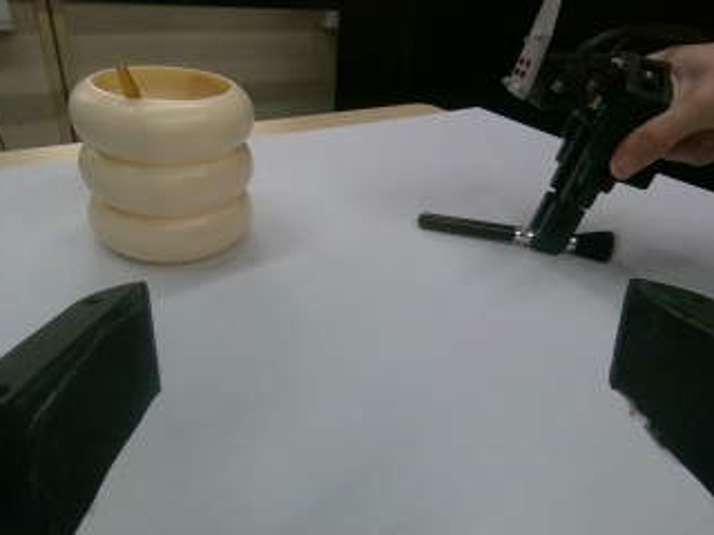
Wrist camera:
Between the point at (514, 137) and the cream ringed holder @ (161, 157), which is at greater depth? point at (514, 137)
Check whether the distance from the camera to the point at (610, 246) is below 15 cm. no
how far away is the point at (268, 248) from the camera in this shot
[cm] 32.7
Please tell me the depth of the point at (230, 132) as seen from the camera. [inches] 10.7
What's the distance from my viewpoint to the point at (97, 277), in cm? 27.4
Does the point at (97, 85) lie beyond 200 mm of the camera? yes
